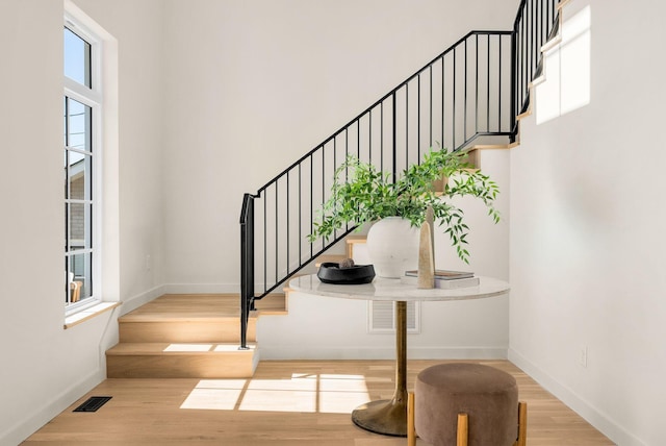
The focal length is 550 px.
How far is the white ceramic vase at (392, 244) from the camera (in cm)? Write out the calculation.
Endpoints: (393, 216), (393, 278)
Real size ≈ 31.4 cm
Size in pixels = 278 − 216 = 62 px
Distance from the camera = focal length × real size ÷ size in pixels = 550 × 31.4 ÷ 62 = 278.5 cm
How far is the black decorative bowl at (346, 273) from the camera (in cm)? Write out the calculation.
Endpoints: (317, 272), (374, 275)
Real size ≈ 28.1 cm
Size in pixels = √((374 − 317)² + (275 − 272)²) = 57 px
Distance from the camera = focal length × real size ÷ size in pixels = 550 × 28.1 ÷ 57 = 271.1 cm
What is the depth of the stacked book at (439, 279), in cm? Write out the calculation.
Endpoints: (401, 279), (479, 279)
Real size ≈ 36.3 cm
Size in pixels = 479 − 401 = 78 px
Distance from the camera = focal length × real size ÷ size in pixels = 550 × 36.3 ÷ 78 = 256.0 cm
